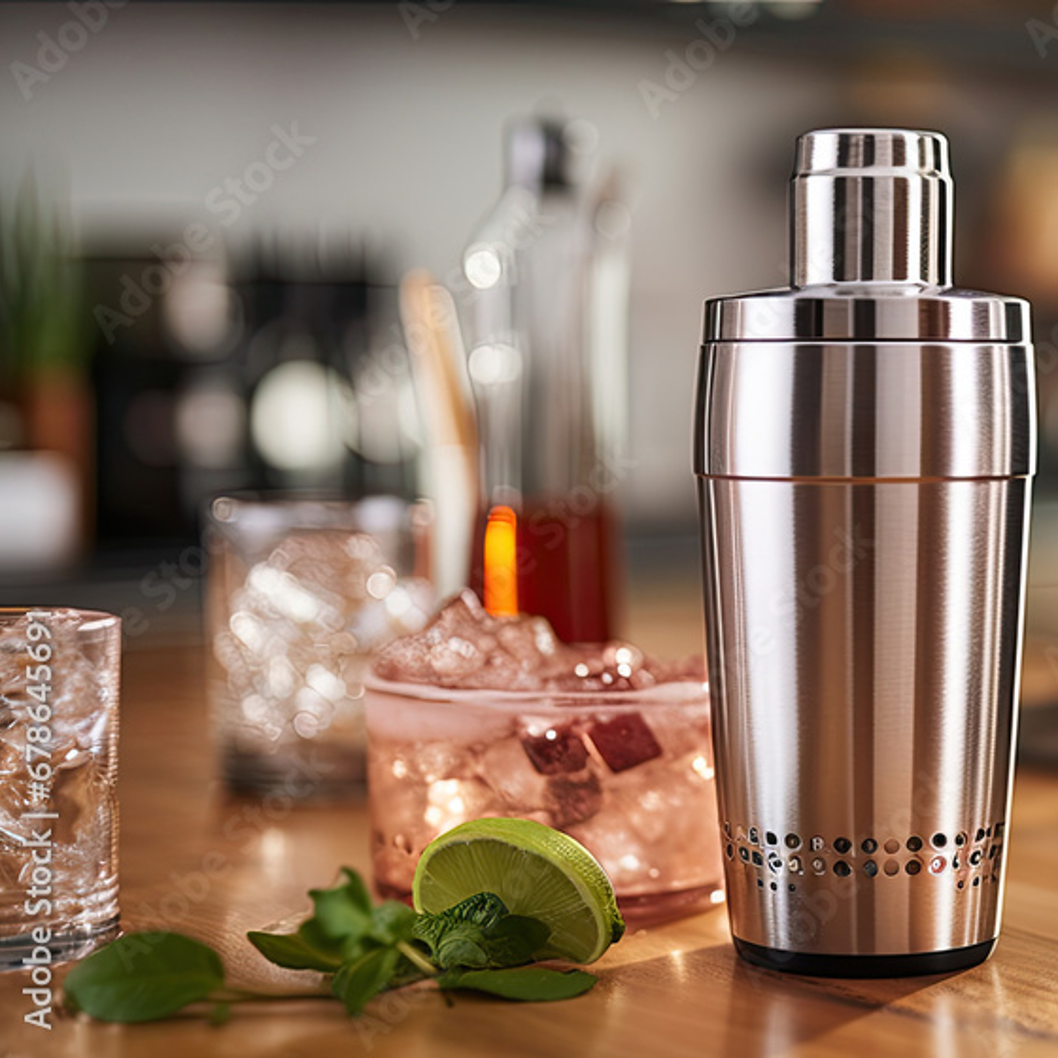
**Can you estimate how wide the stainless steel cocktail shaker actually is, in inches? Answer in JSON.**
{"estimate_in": 3.2}

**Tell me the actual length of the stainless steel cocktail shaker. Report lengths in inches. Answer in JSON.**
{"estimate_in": 8.6}

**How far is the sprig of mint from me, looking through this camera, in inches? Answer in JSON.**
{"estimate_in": 28.1}

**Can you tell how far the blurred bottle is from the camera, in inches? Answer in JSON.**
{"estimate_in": 42.0}

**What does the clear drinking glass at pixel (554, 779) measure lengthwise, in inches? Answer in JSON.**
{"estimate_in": 3.9}

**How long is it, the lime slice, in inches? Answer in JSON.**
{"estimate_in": 2.2}

